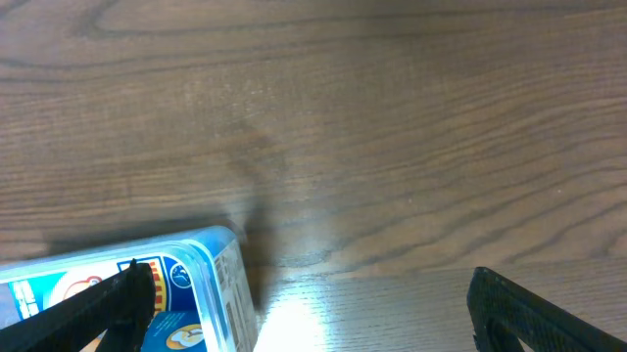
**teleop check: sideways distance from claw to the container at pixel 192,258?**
left 7.0 centimetres

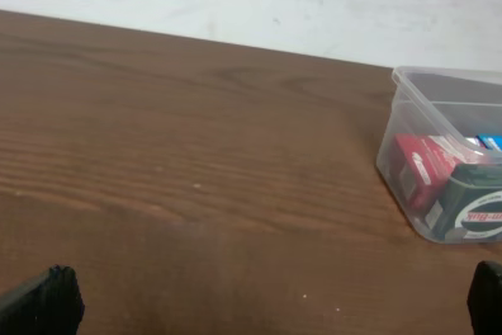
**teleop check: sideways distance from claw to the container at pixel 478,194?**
right 15.4 centimetres

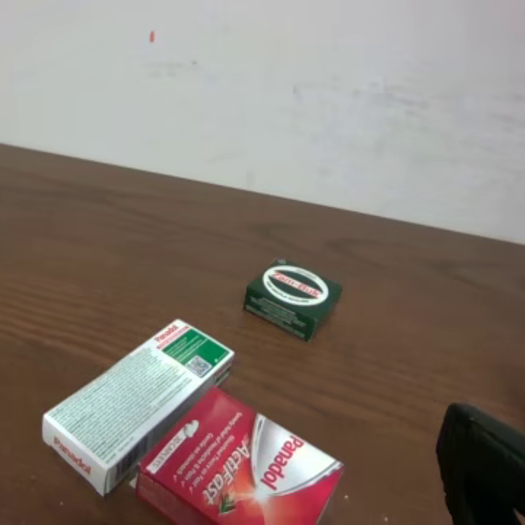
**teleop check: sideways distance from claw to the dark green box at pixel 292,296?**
right 7.2 centimetres

